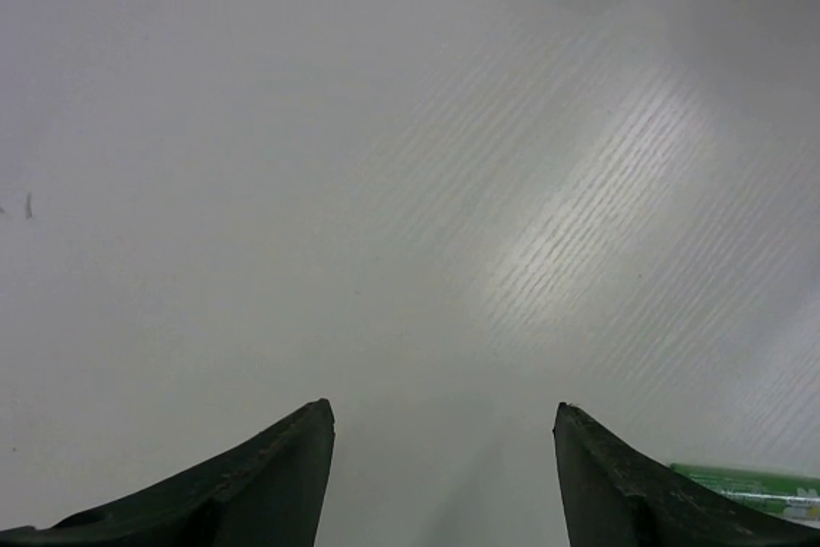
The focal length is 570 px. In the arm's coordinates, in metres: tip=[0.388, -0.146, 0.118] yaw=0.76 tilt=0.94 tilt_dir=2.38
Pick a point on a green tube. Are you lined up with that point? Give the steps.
Green tube: pixel (791, 497)
Where the gripper would land if lowered vertically: (469, 401)
Error right in the picture ~ 0.141 m
Error up in the picture ~ -0.043 m
Picture right, in the arm's axes = (cos(yaw), sin(yaw)) = (cos(0.76), sin(0.76)) = (0.725, 0.689)
Picture up, in the arm's axes = (-sin(yaw), cos(yaw)) = (-0.689, 0.725)
Move = error right * picture right + error up * picture up = 0.141 * (0.725, 0.689) + (-0.043) * (-0.689, 0.725) = (0.132, 0.066) m
New position = tip + move = (0.388, -0.146) + (0.132, 0.066) = (0.520, -0.080) m
Length of the move = sqrt(0.132**2 + 0.066**2) = 0.148 m
Lined up (within 0.02 m)? 0.148 >= 0.02, so no
